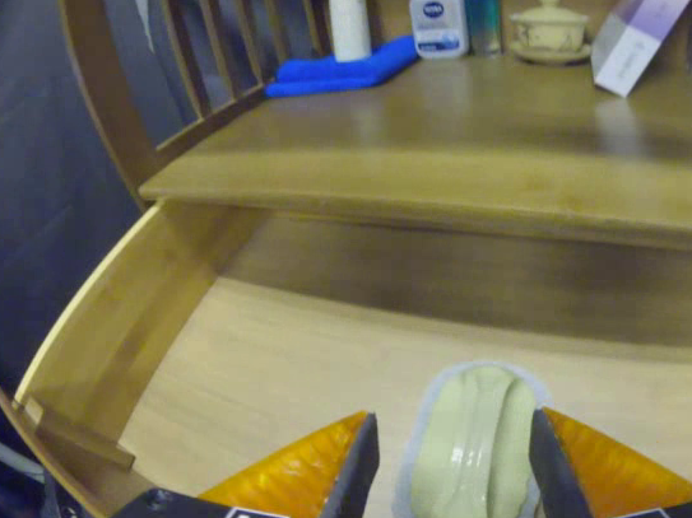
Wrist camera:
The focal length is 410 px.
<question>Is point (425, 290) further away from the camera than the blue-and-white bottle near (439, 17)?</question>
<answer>no</answer>
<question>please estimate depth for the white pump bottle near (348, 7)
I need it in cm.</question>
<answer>39.8 centimetres</answer>
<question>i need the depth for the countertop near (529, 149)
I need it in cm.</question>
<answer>20.4 centimetres</answer>
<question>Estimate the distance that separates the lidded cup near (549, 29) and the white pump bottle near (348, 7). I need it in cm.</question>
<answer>23.7 centimetres</answer>
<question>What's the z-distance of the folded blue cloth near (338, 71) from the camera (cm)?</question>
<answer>37.7 centimetres</answer>
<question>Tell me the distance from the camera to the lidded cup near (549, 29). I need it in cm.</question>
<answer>29.7 centimetres</answer>
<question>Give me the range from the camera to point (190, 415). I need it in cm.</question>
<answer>27.4 centimetres</answer>
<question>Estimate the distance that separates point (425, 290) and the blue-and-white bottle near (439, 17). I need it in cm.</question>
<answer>34.4 centimetres</answer>
